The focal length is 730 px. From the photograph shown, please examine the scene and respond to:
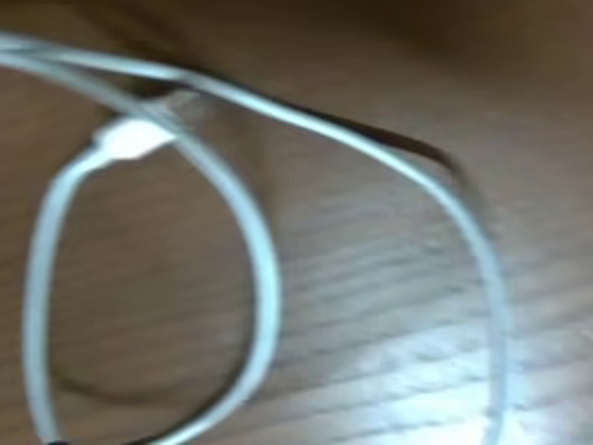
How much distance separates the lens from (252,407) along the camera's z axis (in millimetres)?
189

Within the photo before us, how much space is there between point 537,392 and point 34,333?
0.127 meters

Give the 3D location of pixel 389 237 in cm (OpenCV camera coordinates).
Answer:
(2.3, 0.4, 17.5)

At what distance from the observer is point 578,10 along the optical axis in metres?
0.158

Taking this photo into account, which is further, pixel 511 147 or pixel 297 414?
pixel 297 414

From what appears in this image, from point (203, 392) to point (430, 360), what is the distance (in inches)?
2.29

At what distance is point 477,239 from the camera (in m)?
0.173

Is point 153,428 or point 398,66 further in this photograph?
point 153,428

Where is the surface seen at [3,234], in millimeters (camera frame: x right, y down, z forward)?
(-69, 3, 182)

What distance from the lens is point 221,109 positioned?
17.1cm

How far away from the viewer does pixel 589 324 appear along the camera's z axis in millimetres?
177

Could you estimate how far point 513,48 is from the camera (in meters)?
0.162

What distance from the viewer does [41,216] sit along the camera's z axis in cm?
18.0

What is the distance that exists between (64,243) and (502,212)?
105mm

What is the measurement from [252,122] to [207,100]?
0.011 m

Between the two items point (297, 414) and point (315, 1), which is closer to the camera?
point (315, 1)

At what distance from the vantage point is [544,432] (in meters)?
0.185

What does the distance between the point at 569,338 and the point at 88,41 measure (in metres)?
0.135

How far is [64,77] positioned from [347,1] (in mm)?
66

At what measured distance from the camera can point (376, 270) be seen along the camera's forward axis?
0.582 ft

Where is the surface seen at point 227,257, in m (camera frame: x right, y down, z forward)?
(-0.016, 0.008, 0.179)
